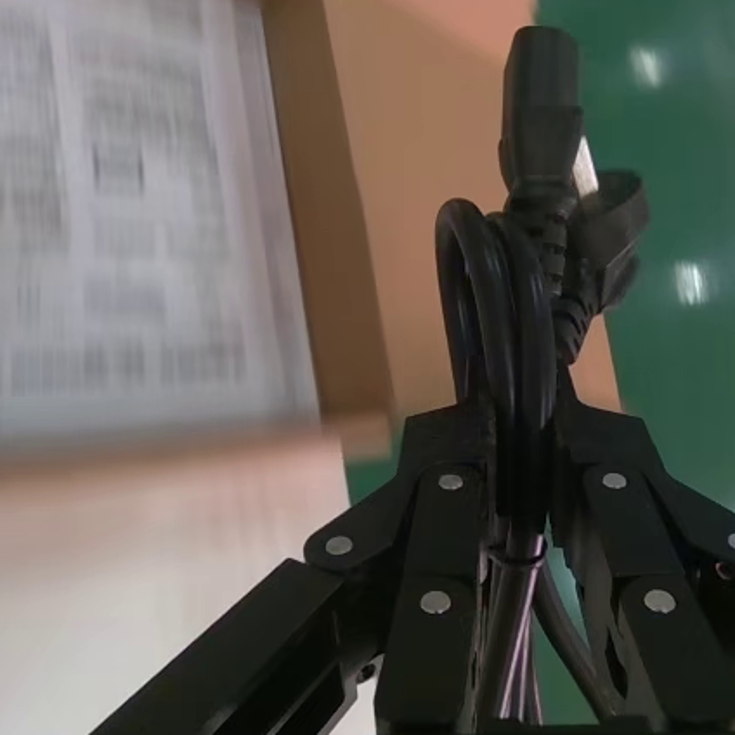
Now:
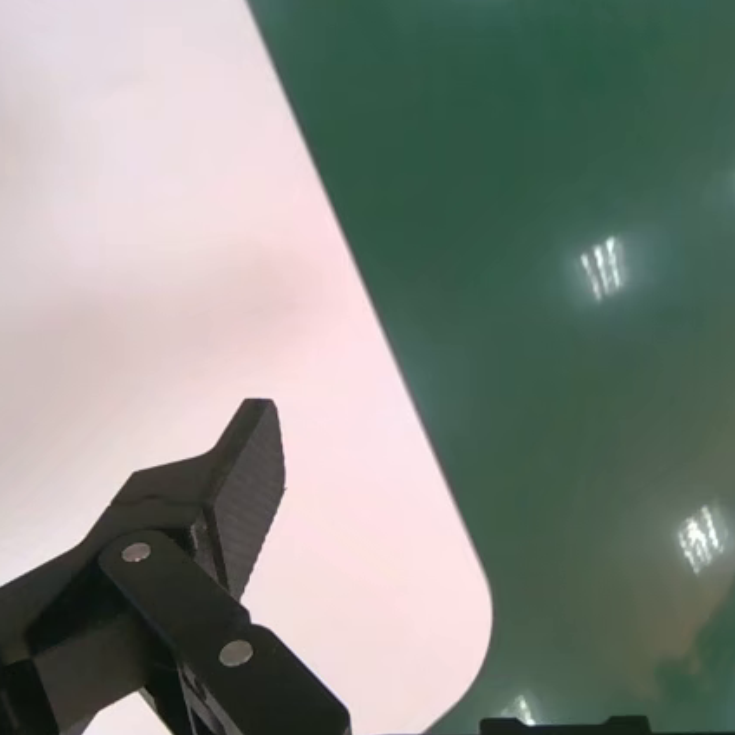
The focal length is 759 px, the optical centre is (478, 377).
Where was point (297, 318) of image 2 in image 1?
out of view
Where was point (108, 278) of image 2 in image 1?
out of view
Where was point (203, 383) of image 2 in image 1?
out of view
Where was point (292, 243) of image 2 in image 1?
out of view
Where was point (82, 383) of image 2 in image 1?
out of view
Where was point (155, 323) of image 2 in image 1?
out of view
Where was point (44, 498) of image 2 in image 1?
out of view
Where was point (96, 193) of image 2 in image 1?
out of view
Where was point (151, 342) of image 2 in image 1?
out of view
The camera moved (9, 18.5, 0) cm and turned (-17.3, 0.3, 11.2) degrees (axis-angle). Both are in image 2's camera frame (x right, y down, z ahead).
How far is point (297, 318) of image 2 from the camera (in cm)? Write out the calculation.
In image 1: out of view, so can't triangulate
Estimated depth ≈ 37.3 cm
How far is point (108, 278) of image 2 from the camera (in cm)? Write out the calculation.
In image 1: out of view, so can't triangulate
Estimated depth ≈ 31.8 cm
